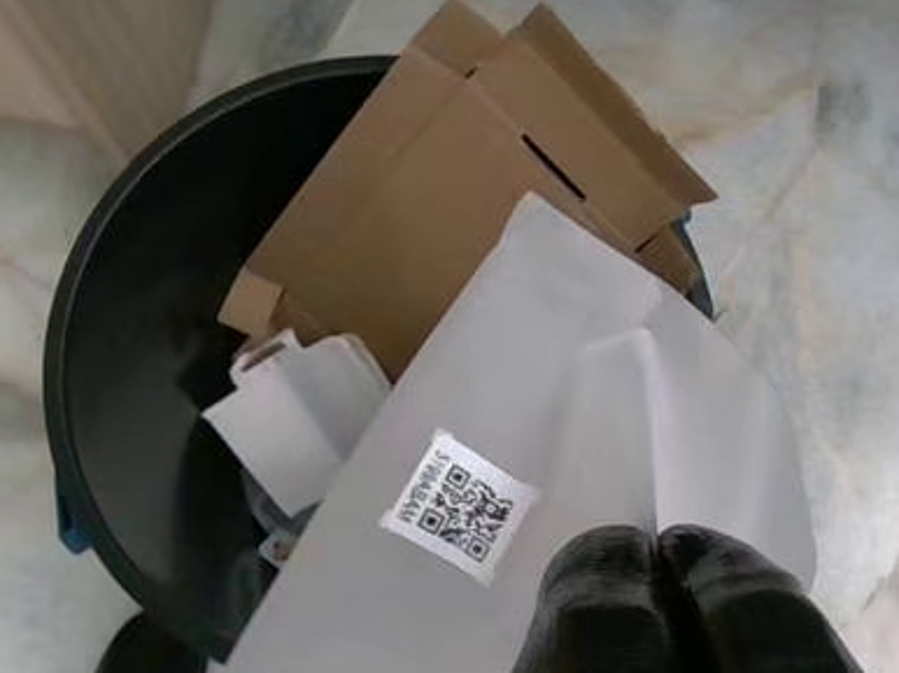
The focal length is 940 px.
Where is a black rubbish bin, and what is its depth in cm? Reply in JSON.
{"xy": [136, 341], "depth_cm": 45.0}
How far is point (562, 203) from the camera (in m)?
0.412
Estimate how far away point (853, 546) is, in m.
0.693
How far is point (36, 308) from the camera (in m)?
0.699
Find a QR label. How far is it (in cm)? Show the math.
Pixel: (462, 508)
Edge pixels: (411, 477), (512, 535)
Size in pixels = √((512 - 411)² + (535 - 477)²) = 116 px
Actual size ≈ 1.7 cm
Depth = focal length × actual size / size in pixels = 940 × 1.7 / 116 = 13.8 cm
